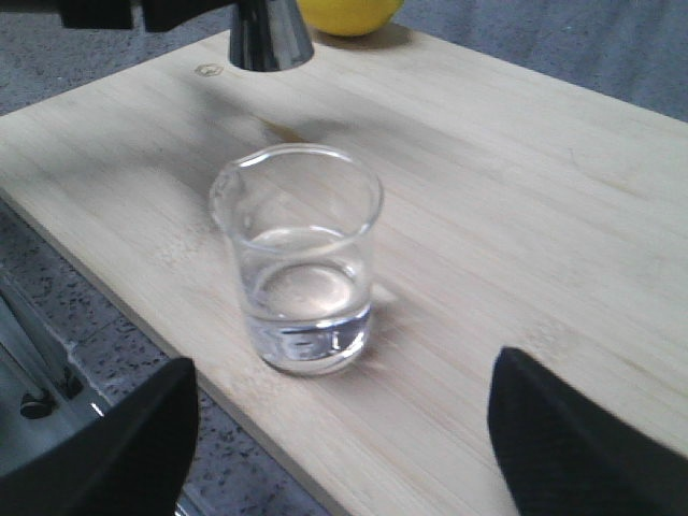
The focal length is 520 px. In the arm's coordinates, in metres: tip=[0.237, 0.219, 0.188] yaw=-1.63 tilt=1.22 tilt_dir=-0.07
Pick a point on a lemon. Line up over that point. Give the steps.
Lemon: pixel (333, 16)
Going straight down, the gripper lands at: (351, 493)
Error right in the image ≈ -0.003 m
Error up in the image ≈ 0.285 m
Image right, in the arm's axes = (cos(yaw), sin(yaw)) = (cos(-1.63), sin(-1.63)) = (-0.059, -0.998)
Image up, in the arm's axes = (-sin(yaw), cos(yaw)) = (0.998, -0.059)
Move = error right × image right + error up × image up = -0.003 × (-0.059, -0.998) + 0.285 × (0.998, -0.059) = (0.285, -0.014) m
Target = tip + move = (0.237, 0.219) + (0.285, -0.014) = (0.522, 0.205) m
Length of the move = √(0.285² + (-0.014)²) = 0.285 m
Lined up to begin with (within 0.02 m)? 0.285 ≥ 0.02, so no
